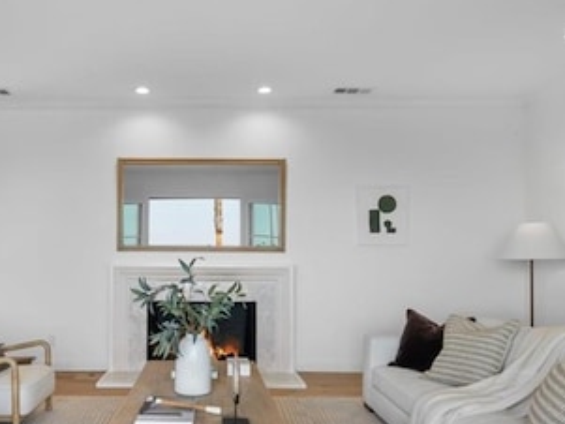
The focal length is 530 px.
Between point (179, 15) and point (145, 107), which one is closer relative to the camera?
point (179, 15)

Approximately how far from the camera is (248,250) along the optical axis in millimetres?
5308

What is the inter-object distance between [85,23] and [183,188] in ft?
7.01

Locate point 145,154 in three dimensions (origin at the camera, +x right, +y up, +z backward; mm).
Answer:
(-1386, 560, -5242)

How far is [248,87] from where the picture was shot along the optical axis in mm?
4913

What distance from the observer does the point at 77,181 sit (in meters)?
5.12

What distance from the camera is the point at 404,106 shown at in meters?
5.61

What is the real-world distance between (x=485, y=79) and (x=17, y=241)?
4.54 meters

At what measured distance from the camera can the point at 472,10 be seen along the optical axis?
361cm

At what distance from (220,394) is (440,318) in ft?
10.7

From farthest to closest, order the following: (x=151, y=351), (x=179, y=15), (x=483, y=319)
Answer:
(x=151, y=351) > (x=483, y=319) > (x=179, y=15)

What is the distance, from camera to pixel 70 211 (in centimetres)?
508

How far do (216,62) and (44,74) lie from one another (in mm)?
1464

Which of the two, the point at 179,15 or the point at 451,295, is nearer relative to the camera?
the point at 179,15

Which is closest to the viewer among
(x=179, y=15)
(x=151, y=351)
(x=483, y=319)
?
(x=179, y=15)

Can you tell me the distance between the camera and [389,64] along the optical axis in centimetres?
453

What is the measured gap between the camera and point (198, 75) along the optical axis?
4.56 meters

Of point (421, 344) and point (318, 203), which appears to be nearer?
point (421, 344)

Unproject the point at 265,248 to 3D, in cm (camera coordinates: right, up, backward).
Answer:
(-20, -38, -534)

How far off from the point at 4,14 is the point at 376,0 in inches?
89.2

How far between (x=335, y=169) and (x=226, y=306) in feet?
9.63

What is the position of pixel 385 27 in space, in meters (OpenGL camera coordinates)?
(0.64, 1.19, -3.80)

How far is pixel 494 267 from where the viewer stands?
5.58m
